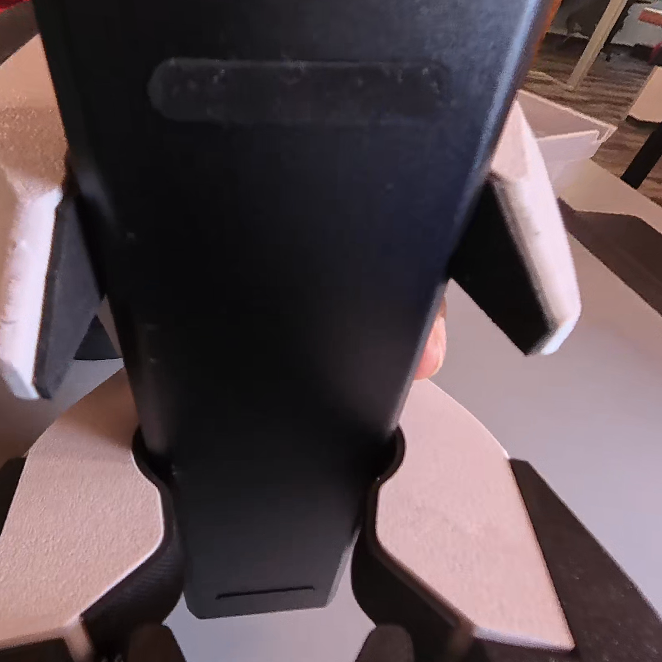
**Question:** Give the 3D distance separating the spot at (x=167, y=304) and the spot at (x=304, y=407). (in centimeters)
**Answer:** It comes to 3.0 cm.

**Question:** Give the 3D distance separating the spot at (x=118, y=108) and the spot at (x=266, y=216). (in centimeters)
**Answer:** It comes to 1.9 cm.

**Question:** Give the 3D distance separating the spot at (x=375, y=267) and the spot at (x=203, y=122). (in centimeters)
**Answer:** It comes to 2.8 cm.

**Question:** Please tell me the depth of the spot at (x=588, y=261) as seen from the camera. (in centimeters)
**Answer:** Somewhere near 50.6 cm.

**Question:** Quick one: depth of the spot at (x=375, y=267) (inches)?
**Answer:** I'd say 2.5 in.

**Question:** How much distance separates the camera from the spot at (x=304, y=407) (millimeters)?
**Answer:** Roughly 77 mm.

